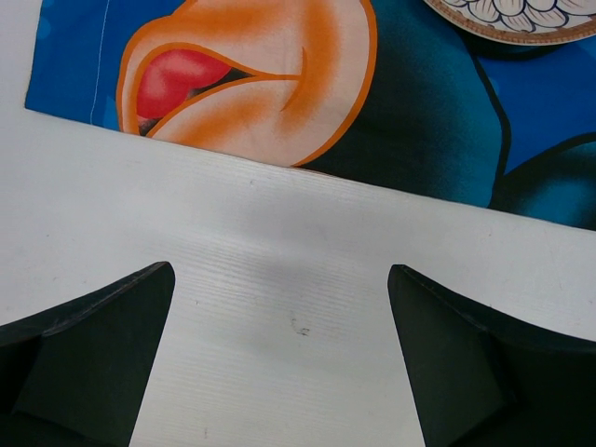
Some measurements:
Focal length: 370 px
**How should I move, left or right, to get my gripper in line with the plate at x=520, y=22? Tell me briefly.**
Looks like right.

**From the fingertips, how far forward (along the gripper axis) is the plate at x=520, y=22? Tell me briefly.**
Roughly 0.172 meters.

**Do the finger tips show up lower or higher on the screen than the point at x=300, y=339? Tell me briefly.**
In the picture, the finger tips appear higher than the point at x=300, y=339.

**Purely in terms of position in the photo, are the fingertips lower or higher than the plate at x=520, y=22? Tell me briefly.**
The fingertips are lower in the photo.

